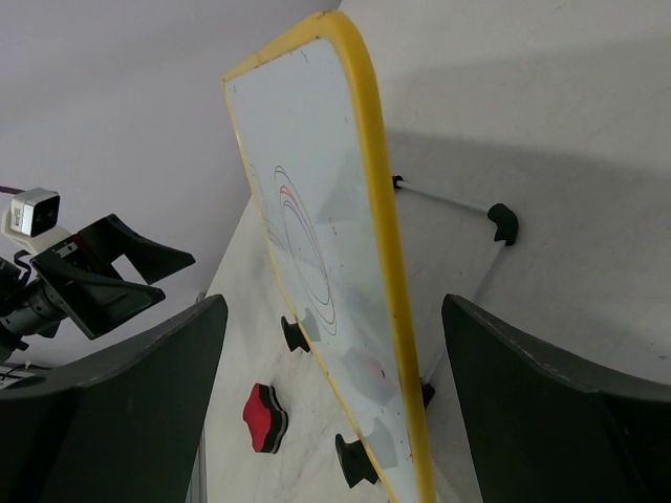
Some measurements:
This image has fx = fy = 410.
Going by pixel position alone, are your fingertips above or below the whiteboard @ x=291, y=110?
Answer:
The fingertips appear below the whiteboard @ x=291, y=110 in the picture.
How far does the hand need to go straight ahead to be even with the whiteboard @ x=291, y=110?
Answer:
The whiteboard @ x=291, y=110 lies ahead of the gripper tips, along the gripper axis, by 0.06 metres.
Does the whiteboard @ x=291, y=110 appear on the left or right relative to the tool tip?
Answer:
The whiteboard @ x=291, y=110 lies to the gripper's left.
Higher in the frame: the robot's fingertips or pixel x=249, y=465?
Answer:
In the frame, the robot's fingertips appear higher than pixel x=249, y=465.
